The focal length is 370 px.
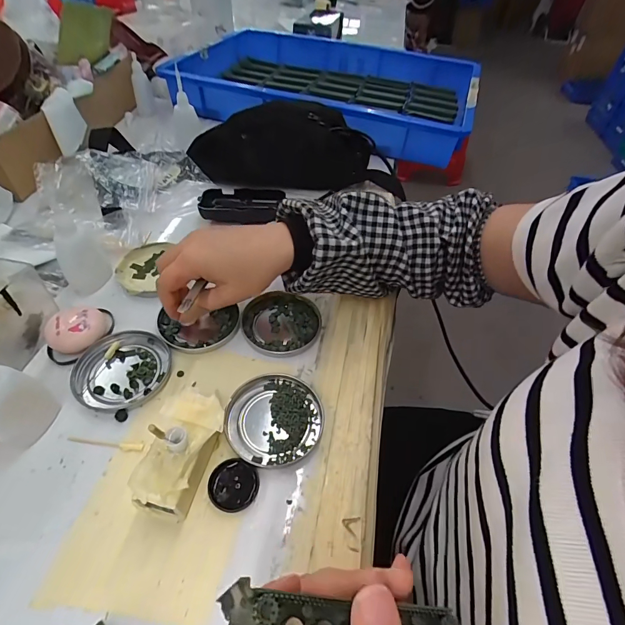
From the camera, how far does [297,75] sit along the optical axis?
85.0 cm

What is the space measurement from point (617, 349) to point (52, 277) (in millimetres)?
481

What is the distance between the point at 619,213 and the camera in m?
0.231

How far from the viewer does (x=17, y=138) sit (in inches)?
18.18

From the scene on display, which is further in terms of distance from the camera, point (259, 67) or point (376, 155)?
point (259, 67)

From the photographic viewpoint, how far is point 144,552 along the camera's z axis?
0.796ft

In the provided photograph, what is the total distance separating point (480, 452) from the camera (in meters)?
0.238

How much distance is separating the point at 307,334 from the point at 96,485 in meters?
0.208

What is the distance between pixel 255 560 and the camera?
243mm

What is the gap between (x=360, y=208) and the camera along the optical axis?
333 millimetres

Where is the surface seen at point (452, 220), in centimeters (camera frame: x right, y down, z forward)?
(13.8, -9.1, 35.8)

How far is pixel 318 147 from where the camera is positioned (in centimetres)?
51.9

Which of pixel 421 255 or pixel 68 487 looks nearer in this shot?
pixel 68 487

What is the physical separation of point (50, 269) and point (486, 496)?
0.451 meters

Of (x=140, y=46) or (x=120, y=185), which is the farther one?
(x=140, y=46)

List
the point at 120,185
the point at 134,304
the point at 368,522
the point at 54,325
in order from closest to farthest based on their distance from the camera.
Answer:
the point at 368,522, the point at 54,325, the point at 134,304, the point at 120,185

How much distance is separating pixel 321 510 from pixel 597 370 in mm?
196

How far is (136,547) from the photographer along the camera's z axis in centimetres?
24.4

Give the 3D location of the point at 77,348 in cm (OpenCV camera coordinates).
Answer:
(-21.1, 3.2, 32.7)

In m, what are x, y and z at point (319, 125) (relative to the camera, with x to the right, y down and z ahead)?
(0.010, -0.253, 0.496)

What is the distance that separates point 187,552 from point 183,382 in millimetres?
131

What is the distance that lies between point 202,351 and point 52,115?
1.418ft

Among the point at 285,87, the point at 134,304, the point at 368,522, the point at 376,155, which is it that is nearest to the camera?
the point at 368,522
